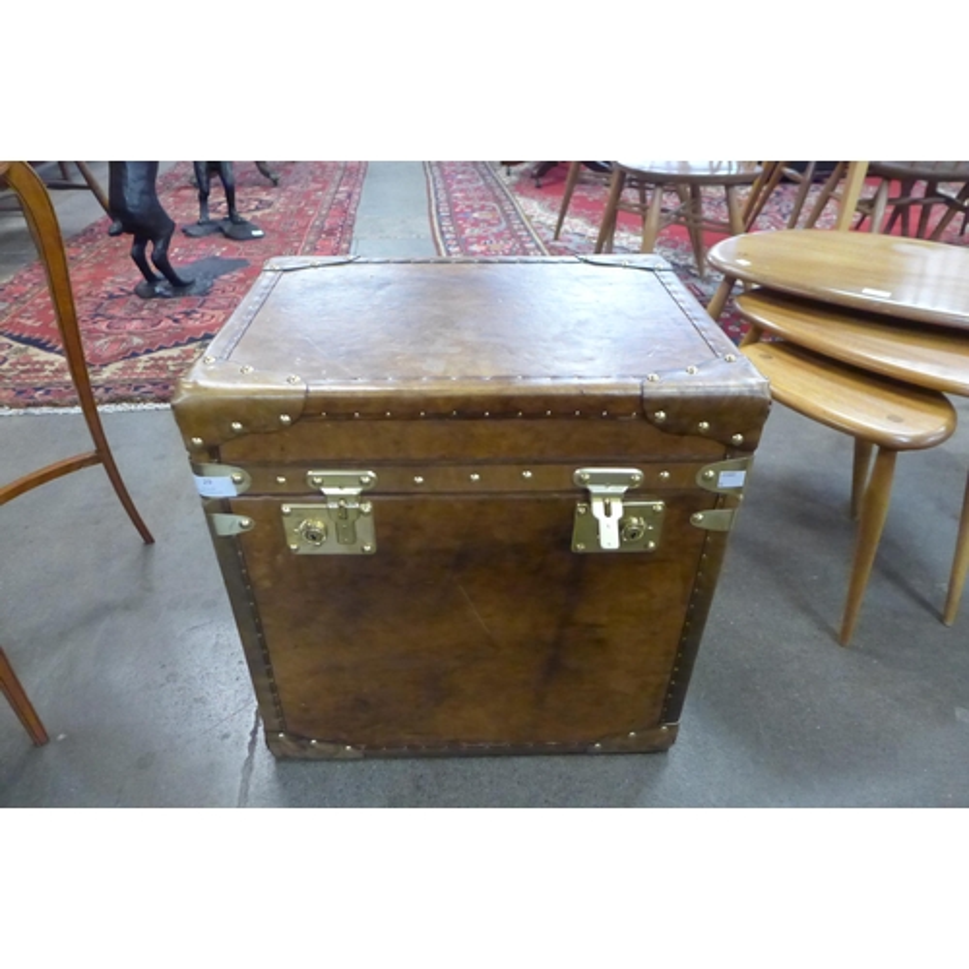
Based on this photo, what's the distance between the brass lock plate located at (330, 528) and the brown leather trunk located at (471, 500)? I need it in inches. Format: JSON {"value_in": 5.5}
Could you tell me how far apart the brass latch located at (615, 514) and pixel (752, 719) really are? I need it in inches. Format: JSON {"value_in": 17.3}
Tell me how far into the scene the brass lock plate located at (330, 528) sits, measured from the camera. I need it in inches. Format: JSON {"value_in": 33.8}
Estimate the distance that separates pixel (425, 636) and pixel (688, 483). I need it in inches. Format: JSON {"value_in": 12.7}
Give the depth of the brown leather trunk relative to the camera. I need it in inches. Format: JSON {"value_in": 33.8}
